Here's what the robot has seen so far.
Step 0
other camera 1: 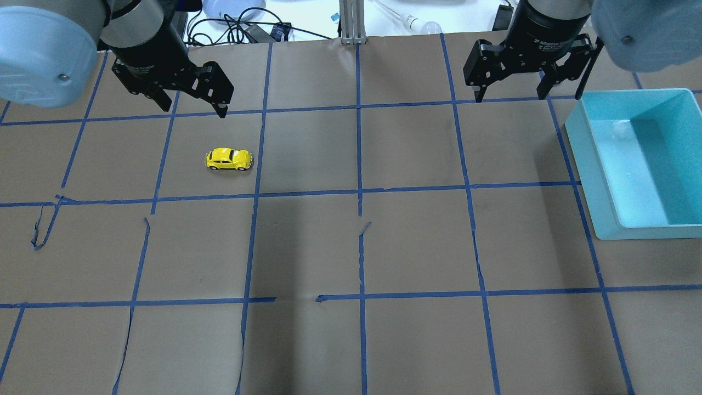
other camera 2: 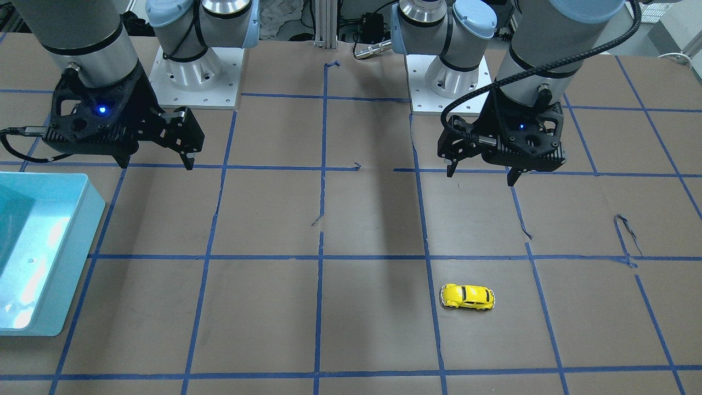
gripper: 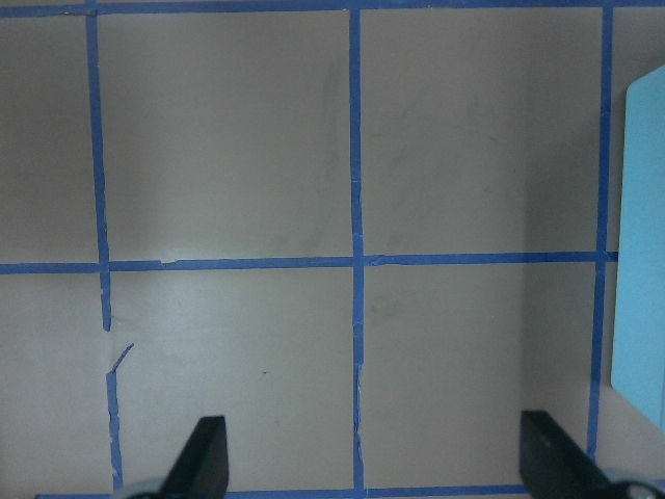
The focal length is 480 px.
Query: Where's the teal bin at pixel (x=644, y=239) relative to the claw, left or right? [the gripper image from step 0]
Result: right
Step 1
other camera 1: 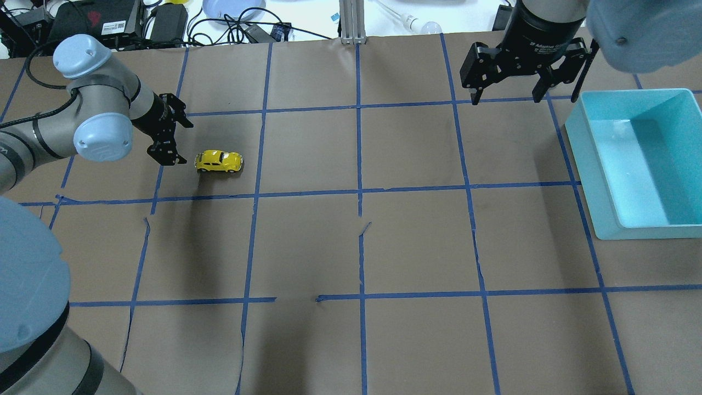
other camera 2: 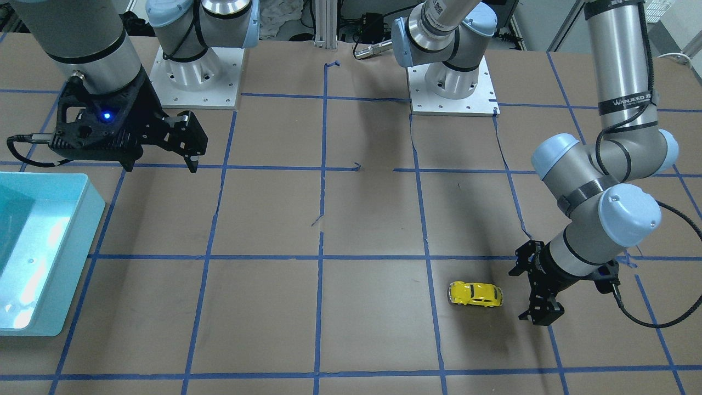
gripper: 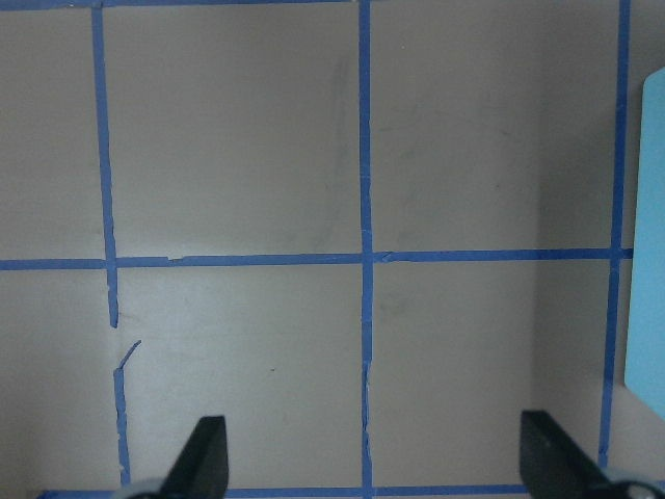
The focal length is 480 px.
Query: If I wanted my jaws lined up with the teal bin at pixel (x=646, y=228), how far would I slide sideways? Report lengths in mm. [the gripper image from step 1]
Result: right: 270
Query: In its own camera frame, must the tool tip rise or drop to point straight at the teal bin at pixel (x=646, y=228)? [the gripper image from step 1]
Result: up
